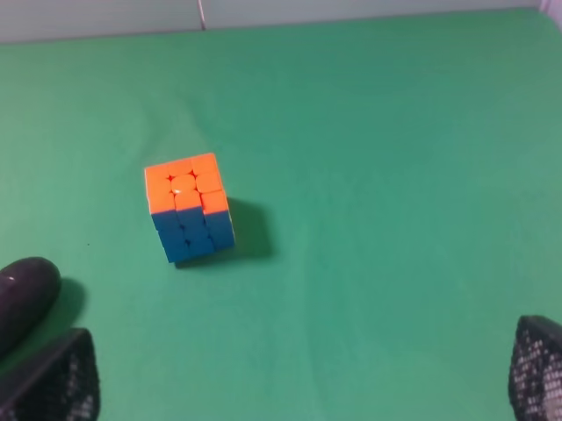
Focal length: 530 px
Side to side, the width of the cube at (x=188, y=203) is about 6 cm.
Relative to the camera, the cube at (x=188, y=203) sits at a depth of 40 cm.
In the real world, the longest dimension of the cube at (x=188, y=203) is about 8 cm.
